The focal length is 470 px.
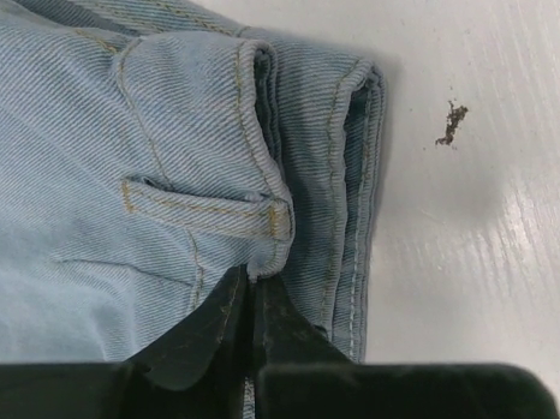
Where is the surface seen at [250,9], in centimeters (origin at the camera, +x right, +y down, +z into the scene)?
(-0.8, -5.7, 13.4)

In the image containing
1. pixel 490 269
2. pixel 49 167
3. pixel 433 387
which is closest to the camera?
pixel 433 387

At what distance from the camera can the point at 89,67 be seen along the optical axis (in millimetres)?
131

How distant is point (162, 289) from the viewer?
166 mm

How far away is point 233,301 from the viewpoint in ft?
0.364

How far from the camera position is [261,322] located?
97 millimetres

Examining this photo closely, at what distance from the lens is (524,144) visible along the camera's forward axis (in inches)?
4.85

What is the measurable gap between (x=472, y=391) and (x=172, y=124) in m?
0.107

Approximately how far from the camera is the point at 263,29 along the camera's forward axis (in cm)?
13.5

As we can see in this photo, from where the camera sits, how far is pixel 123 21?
0.476 ft

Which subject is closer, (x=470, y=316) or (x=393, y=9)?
(x=393, y=9)

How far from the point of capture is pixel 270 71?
0.124 m

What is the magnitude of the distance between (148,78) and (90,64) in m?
0.021

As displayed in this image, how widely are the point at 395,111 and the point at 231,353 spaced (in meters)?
0.081

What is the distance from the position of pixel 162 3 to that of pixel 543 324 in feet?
0.495

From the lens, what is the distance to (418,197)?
0.463ft

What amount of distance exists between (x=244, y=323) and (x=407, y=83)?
0.077 meters

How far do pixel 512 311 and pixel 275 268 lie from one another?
3.00 inches

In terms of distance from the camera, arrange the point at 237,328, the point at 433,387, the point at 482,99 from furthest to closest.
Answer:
the point at 482,99
the point at 237,328
the point at 433,387

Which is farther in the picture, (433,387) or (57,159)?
(57,159)

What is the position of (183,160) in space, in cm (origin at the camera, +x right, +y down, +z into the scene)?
(-2.7, -1.4, 13.1)

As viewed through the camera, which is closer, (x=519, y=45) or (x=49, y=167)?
(x=519, y=45)

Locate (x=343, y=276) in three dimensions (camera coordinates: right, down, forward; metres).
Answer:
(0.020, 0.021, 0.150)
